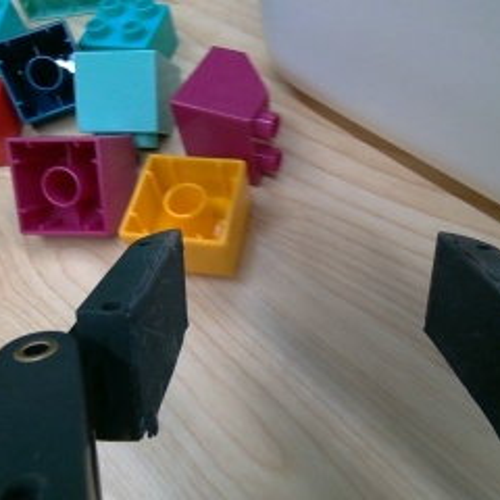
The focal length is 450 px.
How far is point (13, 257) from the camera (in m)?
0.16
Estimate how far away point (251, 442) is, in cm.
11.9
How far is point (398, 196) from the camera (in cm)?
15.8
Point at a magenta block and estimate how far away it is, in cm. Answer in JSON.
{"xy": [226, 119], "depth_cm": 14.2}
